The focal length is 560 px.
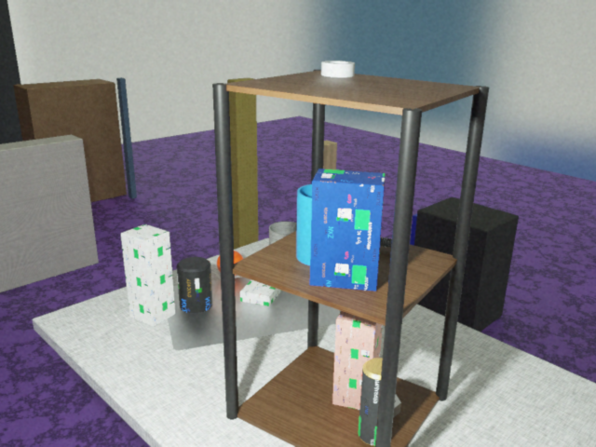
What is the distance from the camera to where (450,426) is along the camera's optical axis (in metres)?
0.927

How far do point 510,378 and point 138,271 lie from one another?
0.775 meters

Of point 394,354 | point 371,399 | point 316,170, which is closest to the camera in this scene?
point 394,354

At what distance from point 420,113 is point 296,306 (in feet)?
2.534

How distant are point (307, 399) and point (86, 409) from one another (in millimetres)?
1418

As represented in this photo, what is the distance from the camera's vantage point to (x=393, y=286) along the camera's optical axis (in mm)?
677

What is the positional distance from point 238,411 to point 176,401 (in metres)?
0.118

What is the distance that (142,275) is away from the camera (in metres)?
1.179

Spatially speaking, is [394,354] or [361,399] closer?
[394,354]

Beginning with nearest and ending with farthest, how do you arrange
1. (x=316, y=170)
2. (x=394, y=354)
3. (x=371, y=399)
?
(x=394, y=354), (x=371, y=399), (x=316, y=170)

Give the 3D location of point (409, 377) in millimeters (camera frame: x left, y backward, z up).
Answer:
(-211, -1051, -292)

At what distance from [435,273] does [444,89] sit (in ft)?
0.892

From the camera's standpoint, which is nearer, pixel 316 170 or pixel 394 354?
pixel 394 354

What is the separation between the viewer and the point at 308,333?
112.5 cm

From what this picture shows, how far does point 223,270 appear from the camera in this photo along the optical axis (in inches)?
33.25

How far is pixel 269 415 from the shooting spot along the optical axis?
944 millimetres

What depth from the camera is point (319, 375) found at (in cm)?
104.4

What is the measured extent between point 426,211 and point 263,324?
1.513 metres

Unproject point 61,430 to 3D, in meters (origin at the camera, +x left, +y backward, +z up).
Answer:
(0.820, -1.996, -0.722)

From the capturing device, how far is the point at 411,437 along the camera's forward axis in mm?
896

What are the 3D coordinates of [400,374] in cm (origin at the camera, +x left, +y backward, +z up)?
(-19.7, -105.9, -28.9)

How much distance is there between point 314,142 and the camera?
0.979m
